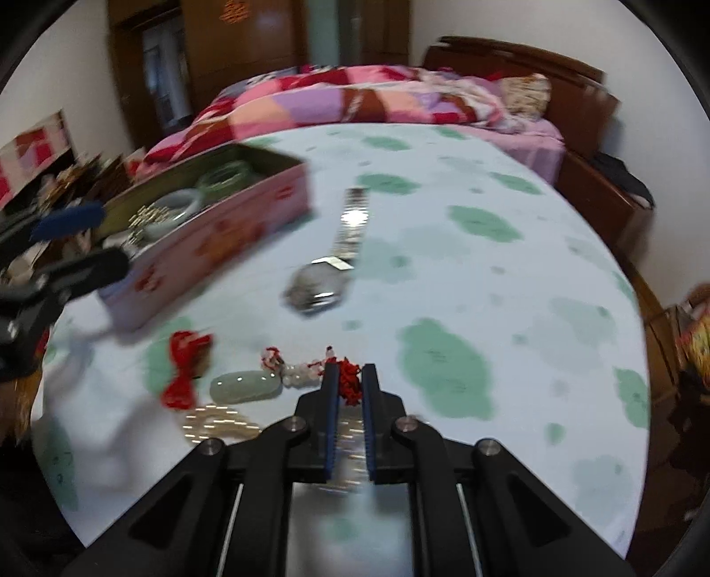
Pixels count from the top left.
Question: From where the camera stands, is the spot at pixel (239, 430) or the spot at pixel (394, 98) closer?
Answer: spot at pixel (239, 430)

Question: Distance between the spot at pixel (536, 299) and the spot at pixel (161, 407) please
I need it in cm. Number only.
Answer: 25.3

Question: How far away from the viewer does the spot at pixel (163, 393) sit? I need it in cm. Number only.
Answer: 12.7

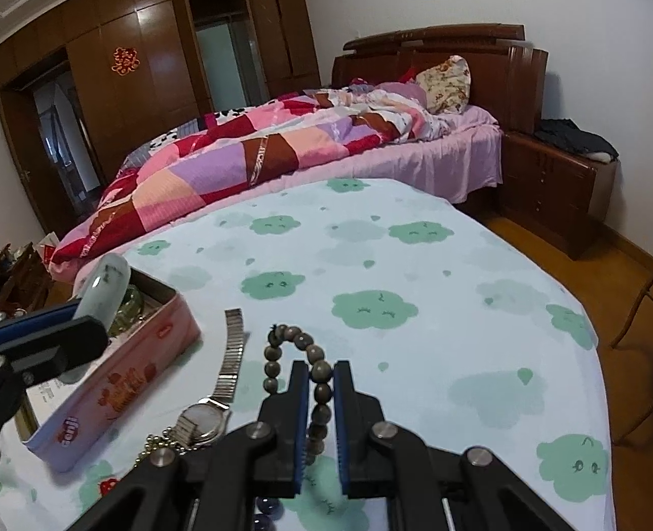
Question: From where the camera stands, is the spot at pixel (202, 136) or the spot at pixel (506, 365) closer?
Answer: spot at pixel (506, 365)

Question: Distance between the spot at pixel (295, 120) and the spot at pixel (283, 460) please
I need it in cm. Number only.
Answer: 132.4

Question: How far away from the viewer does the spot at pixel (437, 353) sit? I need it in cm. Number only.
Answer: 20.4

